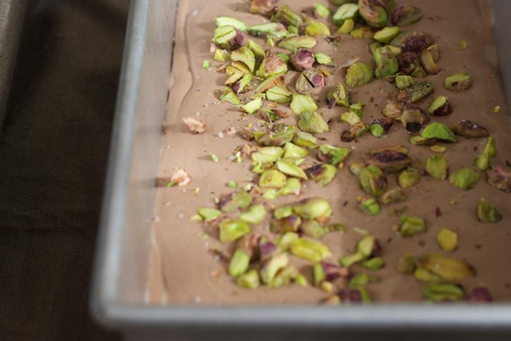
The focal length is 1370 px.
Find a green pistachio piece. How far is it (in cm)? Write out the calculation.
Pixel: (446, 266)
Endpoints: (419, 260), (474, 273)
Span in the image = sqrt((474 - 419)^2 + (273 - 260)^2) = 57 px
Physical span: about 1.6 cm
Distance from the camera = focal length * physical span / span in the image = 1370 * 1.6 / 57 = 38.5 cm
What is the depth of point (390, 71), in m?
0.449
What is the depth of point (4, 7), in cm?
50.0
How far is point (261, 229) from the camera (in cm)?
40.0
